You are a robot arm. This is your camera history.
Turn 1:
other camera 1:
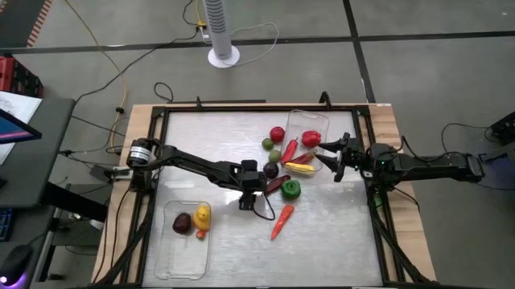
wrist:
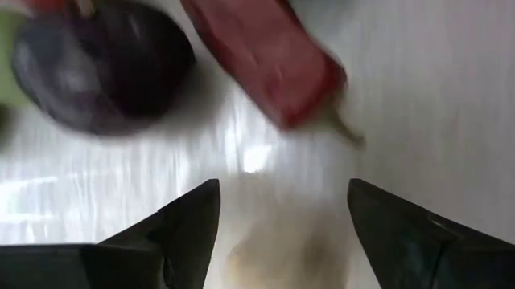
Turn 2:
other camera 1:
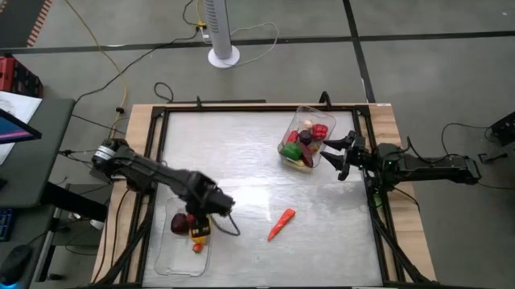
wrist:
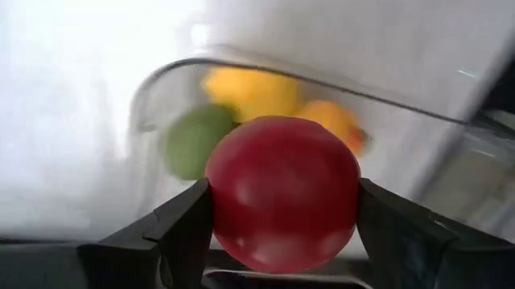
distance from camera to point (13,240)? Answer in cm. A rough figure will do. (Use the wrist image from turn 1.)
The depth is 17 centimetres.
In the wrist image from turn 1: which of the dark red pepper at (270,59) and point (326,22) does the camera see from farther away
Point (326,22) lies farther out.
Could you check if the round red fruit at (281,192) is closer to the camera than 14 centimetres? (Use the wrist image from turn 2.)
Yep
